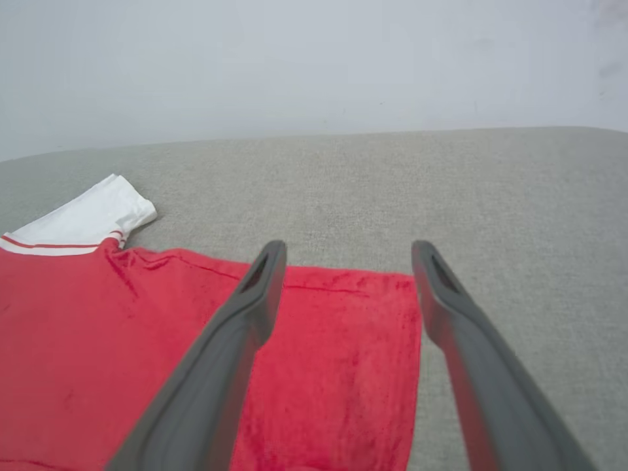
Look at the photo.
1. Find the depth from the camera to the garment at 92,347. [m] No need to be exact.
0.24
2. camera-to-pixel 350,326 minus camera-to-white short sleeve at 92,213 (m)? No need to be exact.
-0.16
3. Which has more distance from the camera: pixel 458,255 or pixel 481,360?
pixel 458,255
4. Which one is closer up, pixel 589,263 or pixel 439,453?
pixel 439,453
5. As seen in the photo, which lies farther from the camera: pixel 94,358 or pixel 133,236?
pixel 133,236
